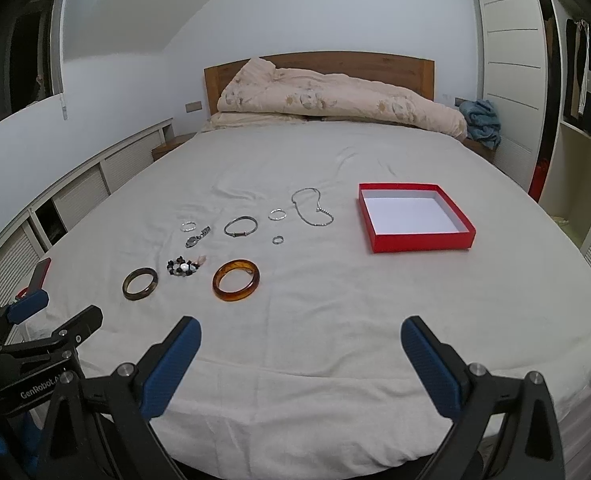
In terms of depth, which comes first from the camera: the surface at (x=267, y=113) or the surface at (x=116, y=333)? Format: JSON Answer: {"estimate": "surface at (x=116, y=333)"}
In terms of depth, which comes first from the camera: the surface at (x=362, y=167) or the surface at (x=452, y=89)? Format: JSON Answer: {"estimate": "surface at (x=362, y=167)"}
In terms of depth, which comes first from the camera: the surface at (x=255, y=249) or the surface at (x=423, y=409)? Format: JSON Answer: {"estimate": "surface at (x=423, y=409)"}
Find the distance between the surface at (x=466, y=91) and the camera. Use cm. No need to be exact. Format: JSON Answer: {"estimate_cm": 139}
